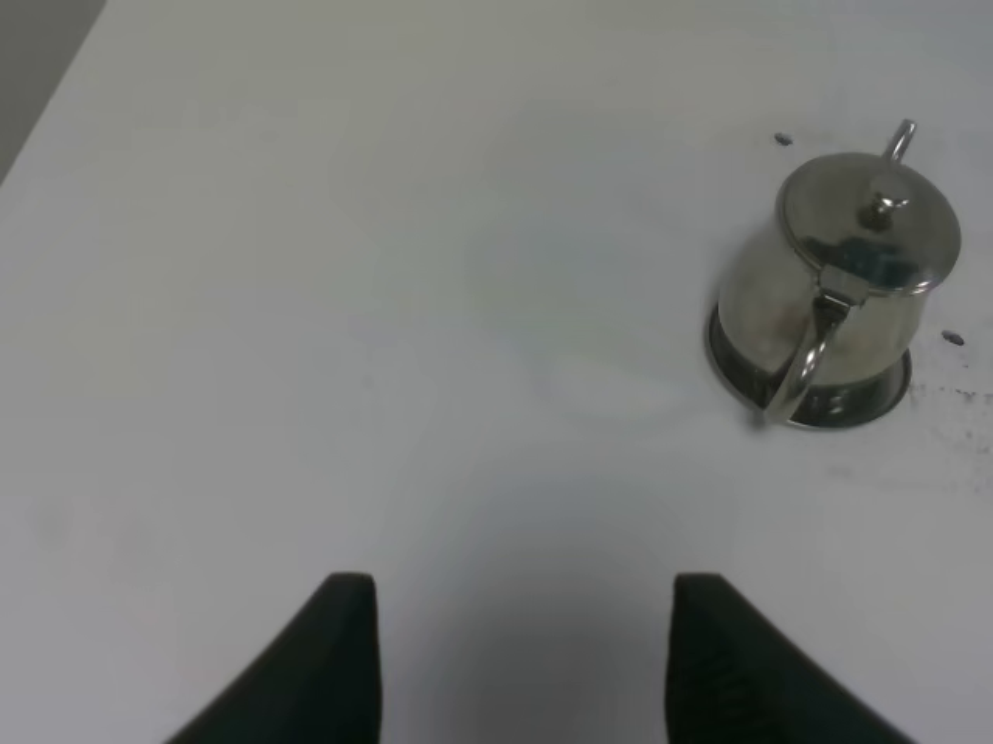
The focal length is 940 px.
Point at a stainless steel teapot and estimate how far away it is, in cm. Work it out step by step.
Location: (815, 318)
Endpoints: (757, 238), (924, 303)
Span in pixels = √((924 - 757)² + (303 - 238)²) = 179 px
Real span ≈ 6.9 cm
Distance = focal length · real span / span in pixels = 940 · 6.9 / 179 = 36.2 cm
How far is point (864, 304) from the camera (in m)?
0.361
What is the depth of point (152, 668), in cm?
34.9
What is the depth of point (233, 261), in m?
0.463
